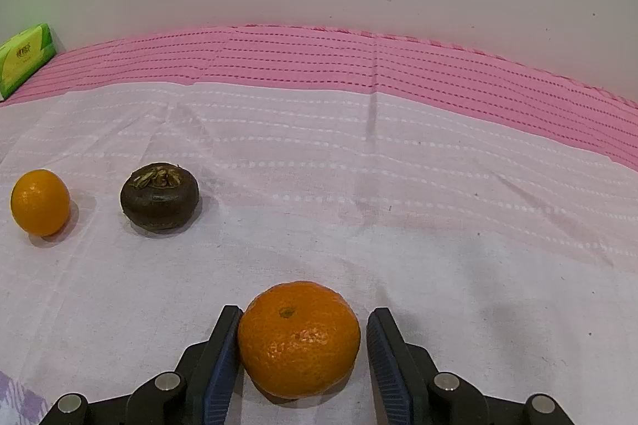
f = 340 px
Question: If the robot picked up the dimpled orange mandarin and set it down at the dark fruit seen at (160, 197), would the object move farther from the camera or closer to the camera?
Answer: farther

Question: For a robot that picked up the dimpled orange mandarin, which way would it carry it to reach the dark fruit seen at (160, 197), left or right in the frame?
Answer: left

Question: is the dimpled orange mandarin less than 6 cm across
True or false?
Answer: True.

